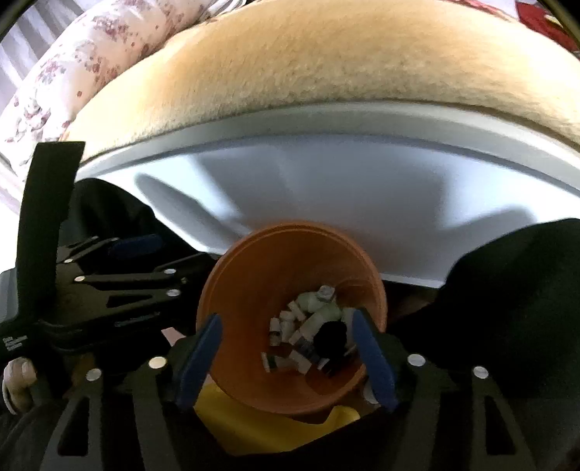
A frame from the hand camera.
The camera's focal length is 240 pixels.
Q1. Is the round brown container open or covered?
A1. Open

Q2. Estimate how far from the lens the spot at pixel (292, 341) is. I need it in cm. Just the number.
A2. 45.0

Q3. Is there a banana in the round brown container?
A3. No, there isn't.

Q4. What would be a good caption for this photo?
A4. A black gripper reaches toward a round brown bowl holding a pile of small pale pieces.

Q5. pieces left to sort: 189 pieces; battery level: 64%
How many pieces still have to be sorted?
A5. There are 189 pieces left to sort.

Q6. Pick the nearer of the point located at (325, 292) and the spot at pixel (343, 69).
A6. spot at pixel (343, 69)

